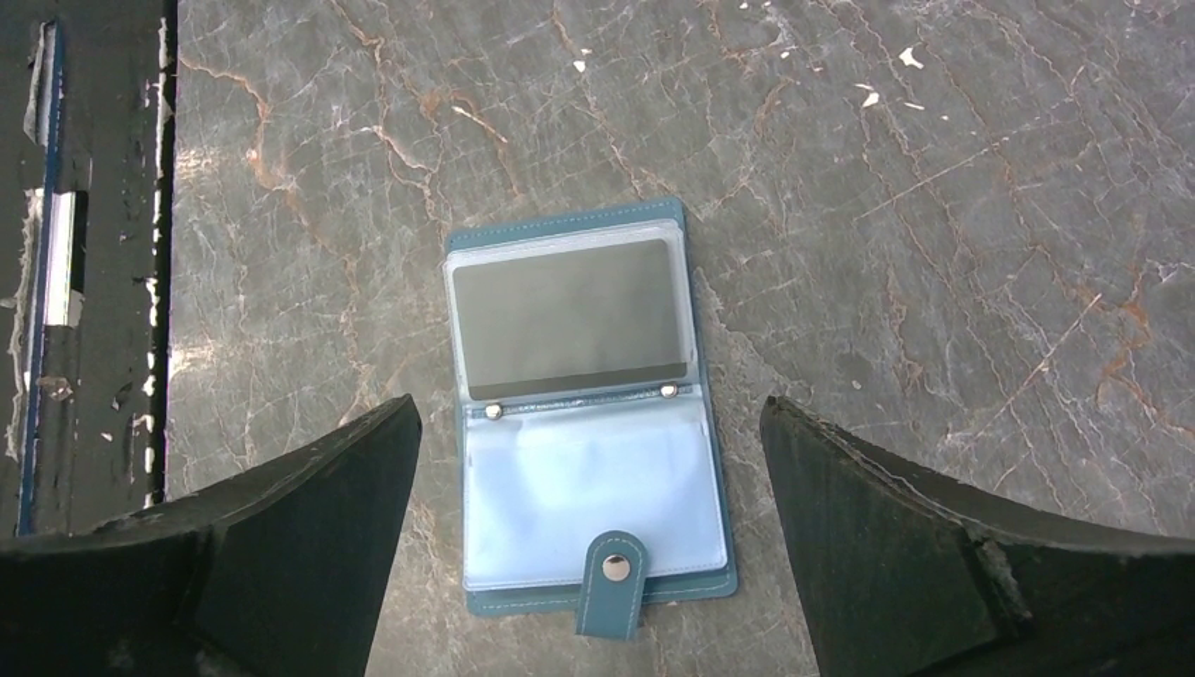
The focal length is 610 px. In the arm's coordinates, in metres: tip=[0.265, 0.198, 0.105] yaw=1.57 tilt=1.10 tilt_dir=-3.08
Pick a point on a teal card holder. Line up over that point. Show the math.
Teal card holder: at (586, 437)
Going straight down, the gripper lands at: (615, 430)
Offset right in the image ≈ -0.012 m
Offset up in the image ≈ -0.003 m
Image right, in the arm's axes = (cos(yaw), sin(yaw)) = (cos(1.57), sin(1.57)) = (0.001, 1.000)
Image up, in the arm's axes = (-sin(yaw), cos(yaw)) = (-1.000, 0.001)
Move = offset right × image right + offset up × image up = -0.012 × (0.001, 1.000) + (-0.003) × (-1.000, 0.001) = (0.003, -0.012) m
New position = tip + move = (0.265, 0.198) + (0.003, -0.012) = (0.268, 0.186) m
Distance to move = √(0.003² + (-0.012)²) = 0.012 m
Lined up already (within 0.02 m)? 0.012 < 0.02, so yes
